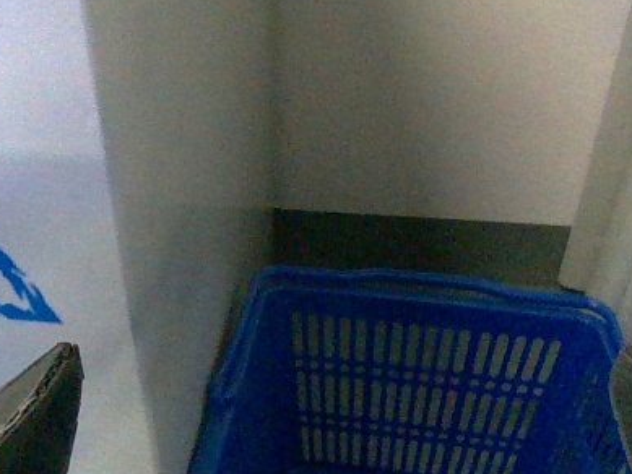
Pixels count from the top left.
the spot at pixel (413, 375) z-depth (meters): 0.675
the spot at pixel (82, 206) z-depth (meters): 0.264
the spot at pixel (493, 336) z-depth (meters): 0.627
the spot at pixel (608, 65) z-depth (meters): 0.743
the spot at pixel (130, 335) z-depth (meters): 0.305
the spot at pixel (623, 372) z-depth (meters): 0.101
